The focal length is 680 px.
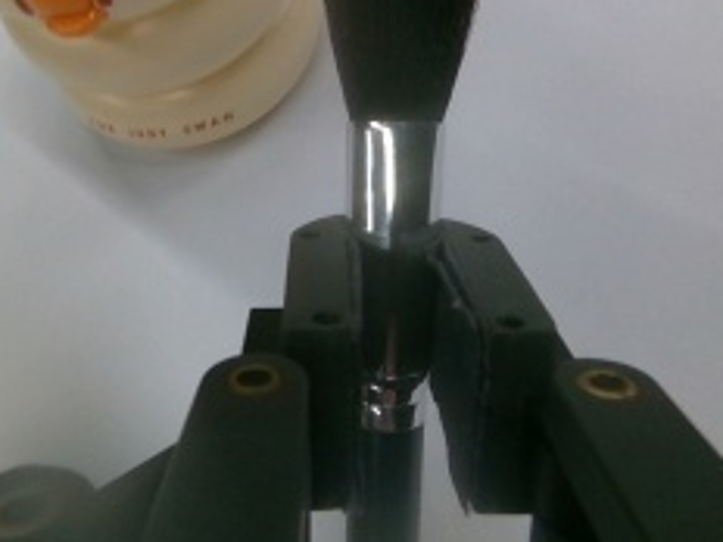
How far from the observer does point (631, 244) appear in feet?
0.679

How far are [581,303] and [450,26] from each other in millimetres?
142

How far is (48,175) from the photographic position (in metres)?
0.250

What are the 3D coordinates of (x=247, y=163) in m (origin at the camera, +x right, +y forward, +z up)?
(-0.041, 0.238, 0.038)

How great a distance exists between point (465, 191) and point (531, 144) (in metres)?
0.027

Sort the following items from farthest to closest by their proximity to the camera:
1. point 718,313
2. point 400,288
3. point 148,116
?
point 148,116
point 718,313
point 400,288

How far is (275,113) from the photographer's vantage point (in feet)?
0.803

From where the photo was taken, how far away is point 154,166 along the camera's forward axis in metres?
0.244

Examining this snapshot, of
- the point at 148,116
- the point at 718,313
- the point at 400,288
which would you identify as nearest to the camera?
the point at 400,288

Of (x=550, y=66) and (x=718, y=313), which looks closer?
(x=718, y=313)

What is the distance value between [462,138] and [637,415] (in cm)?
17.3

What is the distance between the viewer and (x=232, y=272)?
0.223m

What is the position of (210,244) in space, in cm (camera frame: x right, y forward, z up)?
(-5.2, 22.8, 0.9)

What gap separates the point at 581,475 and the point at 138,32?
17.0 cm

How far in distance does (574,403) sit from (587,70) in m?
0.192

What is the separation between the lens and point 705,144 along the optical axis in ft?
0.707

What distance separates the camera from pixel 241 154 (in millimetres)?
240

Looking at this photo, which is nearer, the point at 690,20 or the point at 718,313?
the point at 718,313

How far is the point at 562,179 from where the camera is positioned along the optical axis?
0.218 meters

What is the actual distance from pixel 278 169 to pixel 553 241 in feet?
0.311

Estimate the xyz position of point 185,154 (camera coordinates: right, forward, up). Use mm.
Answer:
(-65, 244, 43)

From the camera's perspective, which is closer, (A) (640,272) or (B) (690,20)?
(A) (640,272)

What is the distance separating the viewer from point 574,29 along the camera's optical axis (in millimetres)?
239
